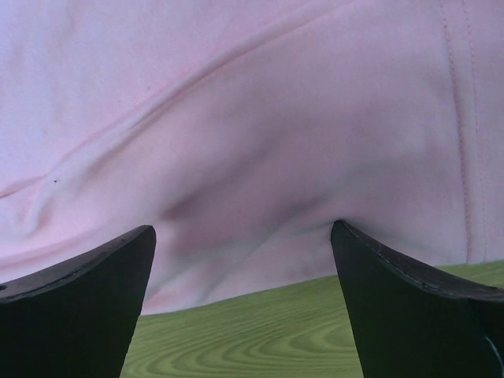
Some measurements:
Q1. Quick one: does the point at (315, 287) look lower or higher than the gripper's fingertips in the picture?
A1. The point at (315, 287) is lower in the picture.

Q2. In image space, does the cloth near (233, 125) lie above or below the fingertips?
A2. In the image, the cloth near (233, 125) is above the fingertips.

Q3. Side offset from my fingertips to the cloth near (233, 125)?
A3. I'd say 0.004 m to the left.

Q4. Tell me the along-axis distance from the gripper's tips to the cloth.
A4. 0.031 m in the pointing direction.

